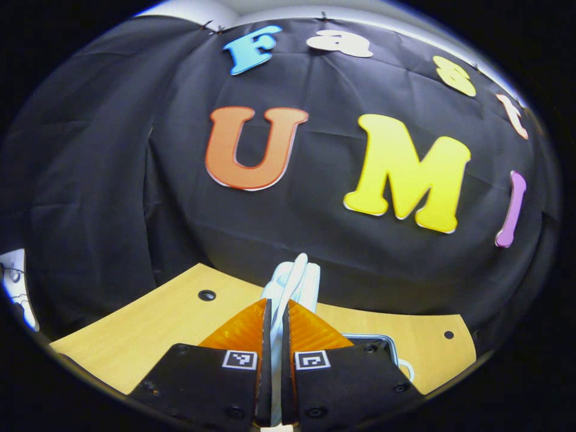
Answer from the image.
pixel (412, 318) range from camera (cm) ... 48
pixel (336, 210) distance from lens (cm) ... 49
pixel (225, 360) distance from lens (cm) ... 5
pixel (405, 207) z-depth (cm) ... 43
